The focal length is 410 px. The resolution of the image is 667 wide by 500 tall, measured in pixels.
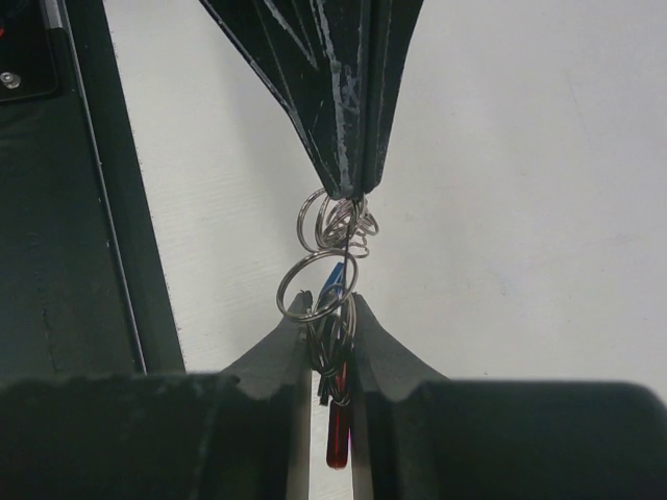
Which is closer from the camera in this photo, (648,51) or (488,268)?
(488,268)

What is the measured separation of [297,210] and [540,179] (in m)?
0.25

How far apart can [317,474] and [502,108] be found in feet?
1.29

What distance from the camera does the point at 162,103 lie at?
37.0 centimetres

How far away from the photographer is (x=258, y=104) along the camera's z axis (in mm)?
382

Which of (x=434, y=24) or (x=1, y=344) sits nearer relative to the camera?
(x=1, y=344)

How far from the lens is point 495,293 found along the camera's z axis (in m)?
0.39

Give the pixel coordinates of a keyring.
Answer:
(335,443)

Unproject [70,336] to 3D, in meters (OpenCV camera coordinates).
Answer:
(-0.218, 0.067, 0.331)

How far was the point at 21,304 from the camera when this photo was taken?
0.33 m

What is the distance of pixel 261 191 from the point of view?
14.65 inches

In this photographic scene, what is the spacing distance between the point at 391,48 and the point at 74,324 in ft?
1.14

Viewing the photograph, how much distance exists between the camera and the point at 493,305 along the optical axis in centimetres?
38.9

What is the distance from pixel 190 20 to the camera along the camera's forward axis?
384mm

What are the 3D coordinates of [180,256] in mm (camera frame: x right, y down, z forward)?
(-135, 1, 355)

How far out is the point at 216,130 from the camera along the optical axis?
0.37 metres

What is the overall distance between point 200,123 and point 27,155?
0.15 m

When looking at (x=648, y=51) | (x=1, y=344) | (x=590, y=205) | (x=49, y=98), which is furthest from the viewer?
(x=648, y=51)
